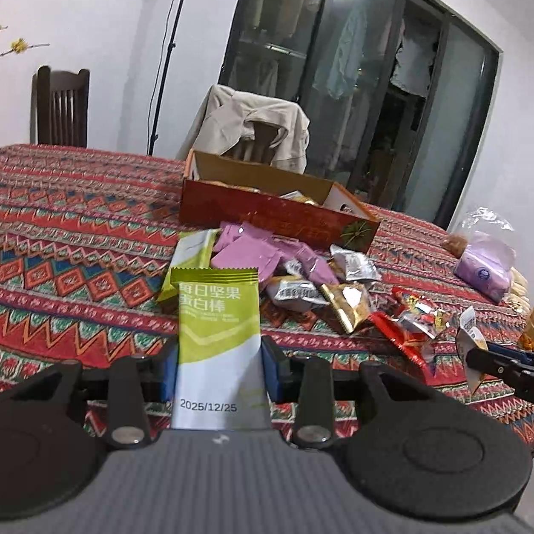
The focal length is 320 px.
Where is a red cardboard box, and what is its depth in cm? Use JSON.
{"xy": [342, 221], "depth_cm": 47.5}
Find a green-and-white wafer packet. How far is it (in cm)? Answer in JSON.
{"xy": [221, 392], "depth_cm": 11.9}
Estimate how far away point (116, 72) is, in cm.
147.4
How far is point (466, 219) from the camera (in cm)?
68.6
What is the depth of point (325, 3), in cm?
156.7
